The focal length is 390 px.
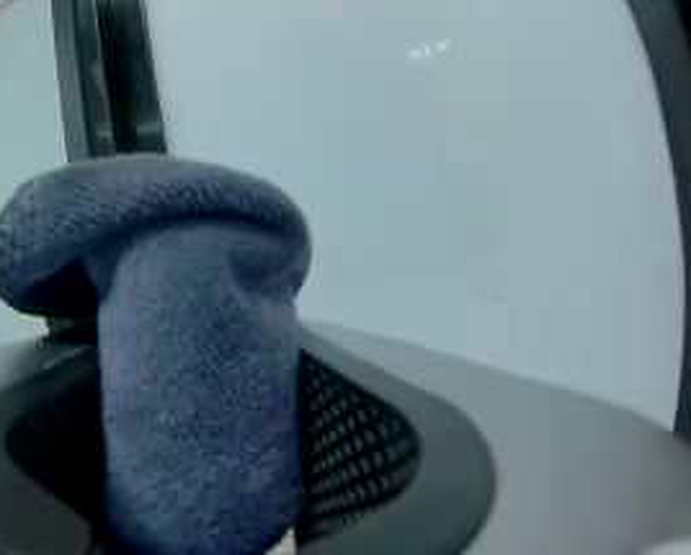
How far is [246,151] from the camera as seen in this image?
0.514 metres

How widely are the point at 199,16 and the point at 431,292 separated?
51.3 centimetres

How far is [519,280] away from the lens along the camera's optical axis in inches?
19.28

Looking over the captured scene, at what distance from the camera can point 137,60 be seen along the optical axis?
0.494 meters

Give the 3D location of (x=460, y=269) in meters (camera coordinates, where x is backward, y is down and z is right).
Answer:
(-0.501, -0.006, 0.139)

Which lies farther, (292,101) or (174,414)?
(292,101)

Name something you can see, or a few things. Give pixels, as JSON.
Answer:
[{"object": "cloth", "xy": [155, 323]}]

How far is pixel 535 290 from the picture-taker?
1.604 ft

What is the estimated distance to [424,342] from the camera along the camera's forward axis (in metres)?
0.538

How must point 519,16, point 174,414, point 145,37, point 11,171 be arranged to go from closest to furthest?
point 174,414 → point 519,16 → point 145,37 → point 11,171

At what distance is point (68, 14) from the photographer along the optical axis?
445 mm

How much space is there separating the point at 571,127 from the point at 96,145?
67.7 cm

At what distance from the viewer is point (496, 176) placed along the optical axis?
1.507ft

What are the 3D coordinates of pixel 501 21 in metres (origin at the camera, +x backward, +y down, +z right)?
(-0.399, -0.276, 0.204)

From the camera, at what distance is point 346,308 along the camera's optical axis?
549mm

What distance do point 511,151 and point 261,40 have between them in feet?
1.166

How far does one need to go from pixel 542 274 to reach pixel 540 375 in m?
0.128

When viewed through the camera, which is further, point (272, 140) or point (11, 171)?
point (11, 171)
